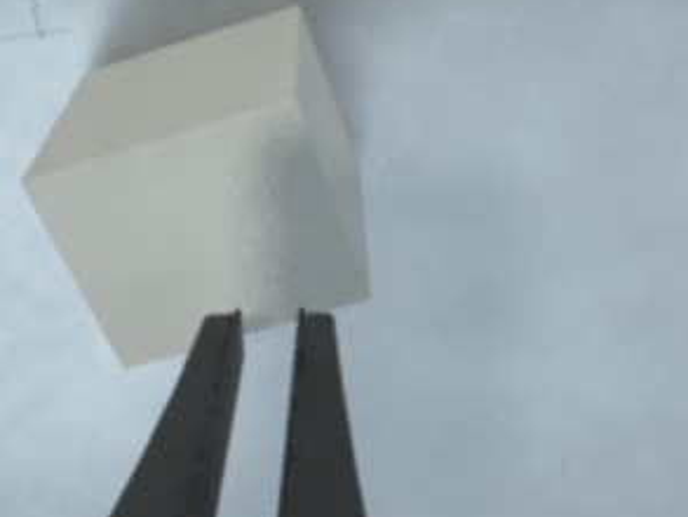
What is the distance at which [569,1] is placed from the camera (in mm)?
133

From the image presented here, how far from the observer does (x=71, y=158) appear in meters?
0.110

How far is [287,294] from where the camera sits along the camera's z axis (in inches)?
4.70

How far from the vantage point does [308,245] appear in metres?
0.115

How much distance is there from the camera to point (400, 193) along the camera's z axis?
0.495 ft

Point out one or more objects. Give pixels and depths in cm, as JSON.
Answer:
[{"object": "block", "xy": [205, 189], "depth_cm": 11.1}]

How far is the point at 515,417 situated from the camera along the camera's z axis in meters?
0.178
